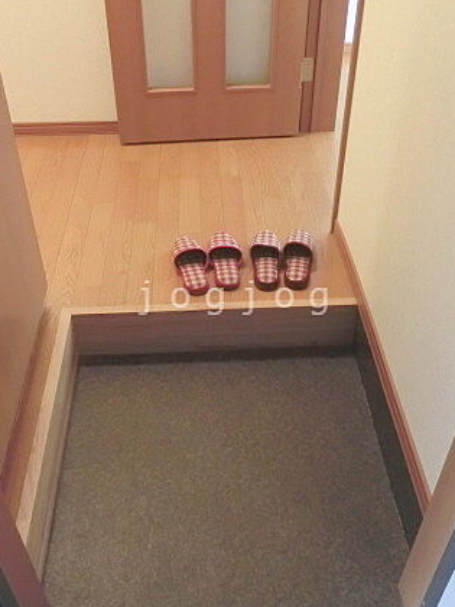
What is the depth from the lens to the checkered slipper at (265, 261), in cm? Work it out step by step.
Opposite edges: (265, 231), (265, 291)
True size across the line of sight ≈ 18.6 cm
Size in pixels = 291 − 231 = 60 px
Focal length ≈ 640 px
Distance from the camera = focal length × true size ÷ size in pixels = 640 × 18.6 ÷ 60 = 198.4 cm
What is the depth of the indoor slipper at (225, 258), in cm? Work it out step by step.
Opposite edges: (224, 232), (224, 290)
True size across the line of sight ≈ 17.8 cm
Size in pixels = 290 − 232 = 58 px
Distance from the camera = focal length × true size ÷ size in pixels = 640 × 17.8 ÷ 58 = 196.4 cm
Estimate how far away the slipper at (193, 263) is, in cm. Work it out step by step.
Opposite edges: (188, 238), (192, 295)
True size across the line of sight ≈ 17.6 cm
Size in pixels = √((192 − 188)² + (295 − 238)²) = 57 px
Distance from the camera = focal length × true size ÷ size in pixels = 640 × 17.6 ÷ 57 = 197.6 cm
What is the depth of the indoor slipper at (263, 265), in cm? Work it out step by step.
Opposite edges: (265, 231), (265, 291)
True size across the line of sight ≈ 18.6 cm
Size in pixels = 291 − 231 = 60 px
Distance from the camera = focal length × true size ÷ size in pixels = 640 × 18.6 ÷ 60 = 198.4 cm
